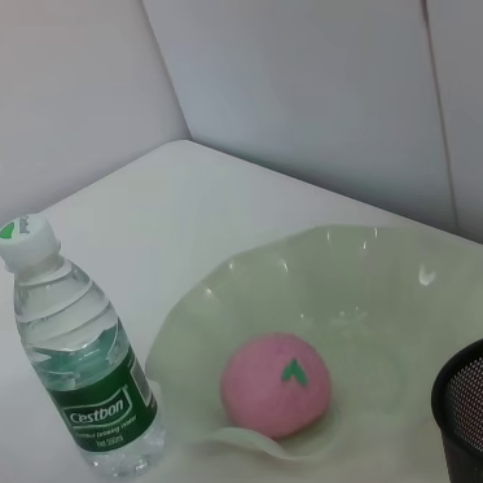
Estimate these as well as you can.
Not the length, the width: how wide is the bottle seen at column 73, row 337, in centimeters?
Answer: Approximately 5.7 centimeters.
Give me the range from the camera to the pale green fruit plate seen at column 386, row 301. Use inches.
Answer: Estimated at 21.1 inches.
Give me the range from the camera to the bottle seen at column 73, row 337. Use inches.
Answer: The bottle seen at column 73, row 337 sits about 17.6 inches away.
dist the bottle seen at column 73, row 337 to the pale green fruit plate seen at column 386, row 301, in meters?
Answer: Roughly 0.221 meters in a straight line.
